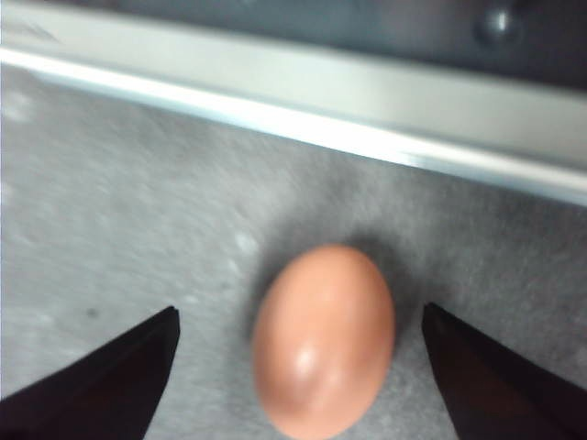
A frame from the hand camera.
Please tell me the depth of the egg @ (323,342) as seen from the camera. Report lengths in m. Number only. 0.120
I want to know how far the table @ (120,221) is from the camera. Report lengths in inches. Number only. 7.0
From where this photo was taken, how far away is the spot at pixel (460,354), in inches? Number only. 3.8
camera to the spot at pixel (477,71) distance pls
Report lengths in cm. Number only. 14.2
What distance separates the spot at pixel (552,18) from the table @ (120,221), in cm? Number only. 18.1
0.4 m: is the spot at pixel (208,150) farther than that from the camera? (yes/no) no
